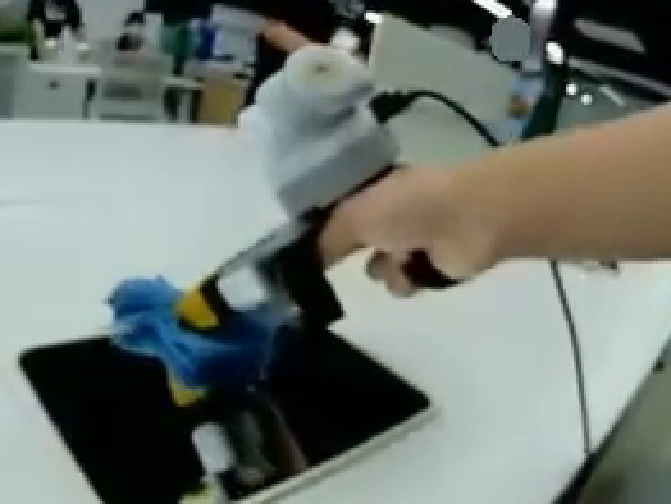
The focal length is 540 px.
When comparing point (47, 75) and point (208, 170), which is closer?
point (208, 170)

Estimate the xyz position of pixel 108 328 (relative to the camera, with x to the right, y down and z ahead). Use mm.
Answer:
(-153, 52, 346)

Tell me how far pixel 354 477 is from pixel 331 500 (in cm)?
2.4

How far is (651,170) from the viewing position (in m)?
0.214

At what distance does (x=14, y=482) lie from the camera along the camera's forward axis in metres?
0.199

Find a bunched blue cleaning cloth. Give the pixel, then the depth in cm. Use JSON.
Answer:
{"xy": [154, 323], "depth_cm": 33.8}

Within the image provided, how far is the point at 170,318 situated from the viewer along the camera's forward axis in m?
0.339

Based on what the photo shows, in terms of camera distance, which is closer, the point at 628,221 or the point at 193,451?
the point at 628,221

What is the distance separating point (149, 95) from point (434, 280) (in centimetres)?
329.9

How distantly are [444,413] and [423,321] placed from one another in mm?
148

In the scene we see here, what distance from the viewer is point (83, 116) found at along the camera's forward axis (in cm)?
275.4

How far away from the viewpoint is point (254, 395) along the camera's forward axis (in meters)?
0.312

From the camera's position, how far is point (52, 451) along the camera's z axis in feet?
0.742

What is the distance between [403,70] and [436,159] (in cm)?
31.4

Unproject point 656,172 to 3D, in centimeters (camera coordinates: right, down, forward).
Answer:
(14.6, -3.6, 21.3)

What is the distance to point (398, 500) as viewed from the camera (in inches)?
10.38

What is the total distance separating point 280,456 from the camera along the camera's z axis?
0.268 meters

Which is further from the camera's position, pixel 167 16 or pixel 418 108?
pixel 167 16
